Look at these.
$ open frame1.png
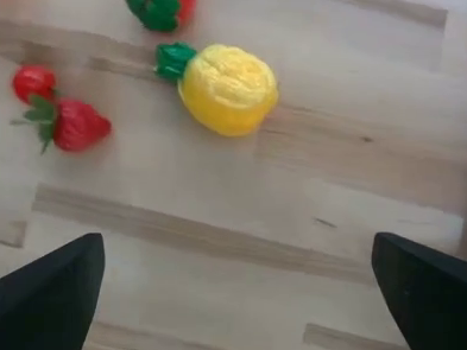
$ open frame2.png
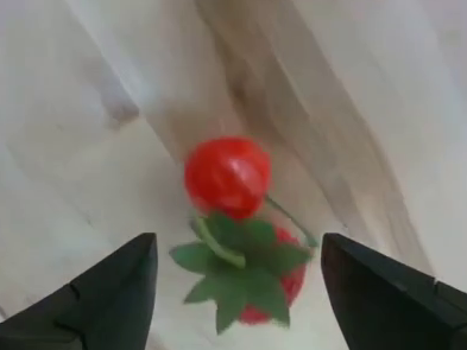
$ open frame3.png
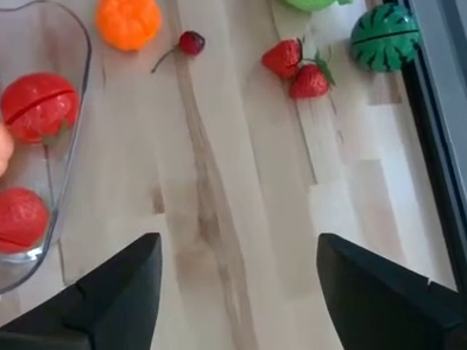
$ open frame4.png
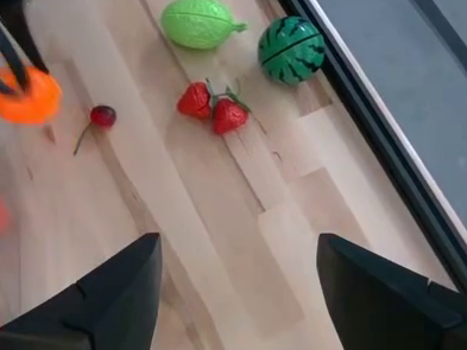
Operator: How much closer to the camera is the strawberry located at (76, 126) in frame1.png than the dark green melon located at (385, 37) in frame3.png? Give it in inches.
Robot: 4.9
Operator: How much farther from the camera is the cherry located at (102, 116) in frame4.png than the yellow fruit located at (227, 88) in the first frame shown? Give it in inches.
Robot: 5.5
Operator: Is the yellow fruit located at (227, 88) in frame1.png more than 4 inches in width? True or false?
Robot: False.
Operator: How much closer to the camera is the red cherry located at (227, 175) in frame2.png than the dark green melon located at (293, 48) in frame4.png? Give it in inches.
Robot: 9.3
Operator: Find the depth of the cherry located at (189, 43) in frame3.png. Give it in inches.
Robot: 13.3
